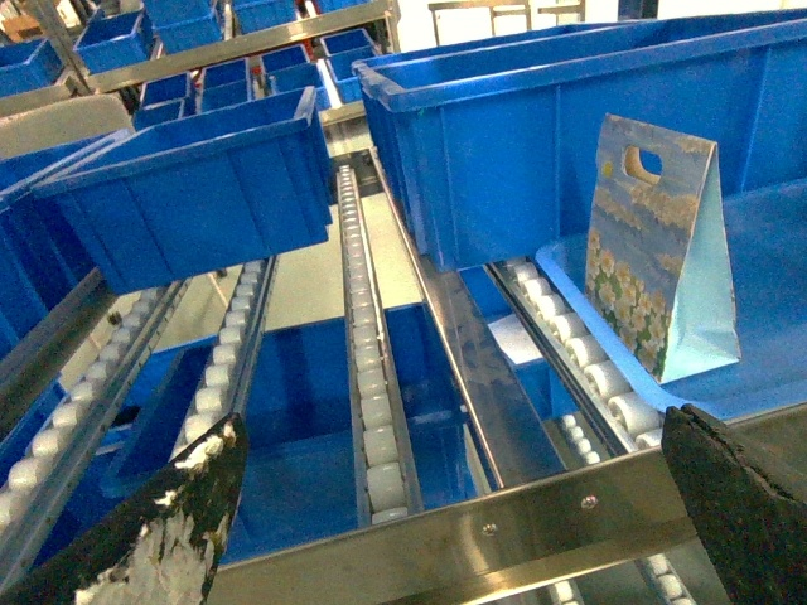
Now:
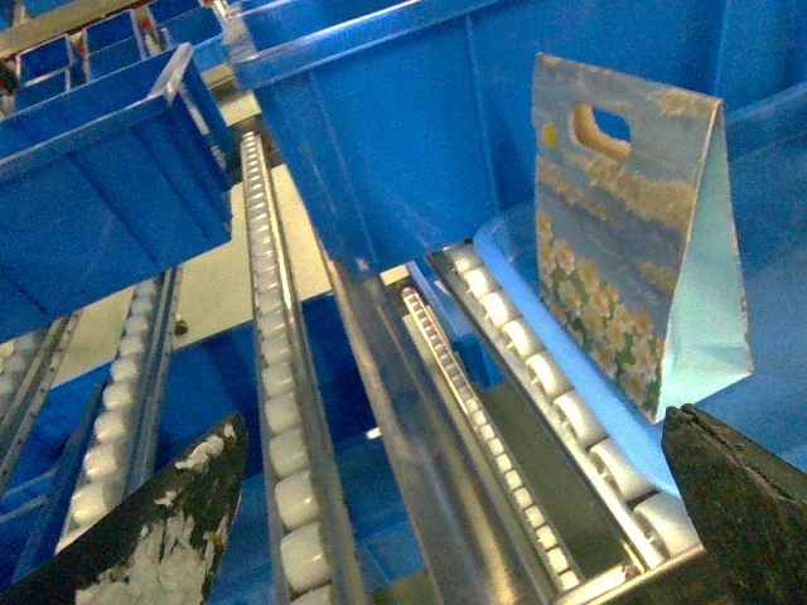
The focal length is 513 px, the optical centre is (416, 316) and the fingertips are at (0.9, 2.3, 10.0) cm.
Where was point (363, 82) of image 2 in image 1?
[475, 122]
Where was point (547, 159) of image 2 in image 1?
[604, 187]
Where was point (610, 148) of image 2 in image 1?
[647, 177]
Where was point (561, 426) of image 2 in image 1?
[589, 386]
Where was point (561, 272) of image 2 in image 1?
[603, 276]
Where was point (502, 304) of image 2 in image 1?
[552, 304]
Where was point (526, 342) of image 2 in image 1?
[568, 330]
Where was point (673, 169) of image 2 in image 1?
[686, 186]
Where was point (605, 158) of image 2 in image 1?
[644, 183]
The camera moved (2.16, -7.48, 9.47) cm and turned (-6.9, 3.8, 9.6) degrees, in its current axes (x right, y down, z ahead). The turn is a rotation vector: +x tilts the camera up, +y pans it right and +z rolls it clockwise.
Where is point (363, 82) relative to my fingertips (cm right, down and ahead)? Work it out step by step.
Same point in image 1: (475, 122)
Lens distortion: small
Corrected for the turn = (475, 122) rotated by (6.9, -3.8, -9.6) degrees = (403, 44)
Disparity in x = 403 − 363 = 40 px
Pixels from centre = 403 − 416 = -13 px
Depth = (focal length × move right − pixels from centre × move ahead) ÷ disparity = (513 × 2.16 − (-13) × 9.47) ÷ 40 = (1108.08 − (-123.11)) ÷ 40 = 1231.19 ÷ 40 = 30.8 cm
Right of the camera ≈ -3.2 cm
Down from the camera ≈ -14.2 cm
Offset = (right, down, depth) − fingertips = (-3.2, -14.2, 30.8) − (0.9, 2.3, 10.0) = (-4.1, -16.5, 20.8) cm
Between the fingers? no
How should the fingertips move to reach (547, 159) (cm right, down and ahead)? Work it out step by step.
Same point in image 1: (604, 187)
Lens distortion: small
Corrected for the turn = (604, 187) rotated by (6.9, -3.8, -9.6) degrees = (544, 95)
Disparity in y = 95 − 159 = -64 px
Pixels from centre = 95 − 316 = -221 px
Depth = (focal length × move down − pixels from centre × move ahead) ÷ disparity = (513 × (-7.48) − (-221) × 9.47) ÷ (-64) = (-3837.24 − (-2092.87)) ÷ (-64) = -1744.37 ÷ (-64) = 27.3 cm
Right of the camera = (x − centre x) × depth ÷ focal length = (547 − 416) × 27.3 ÷ 513 = 7.0 cm
Down from the camera = (y − centre y) × depth ÷ focal length = (159 − 316) × 27.3 ÷ 513 = -8.4 cm
Offset = (right, down, depth) − fingertips = (7.0, -8.4, 27.3) − (0.9, 2.3, 10.0) = (6.1, -10.7, 17.3) cm
Between the fingers? no
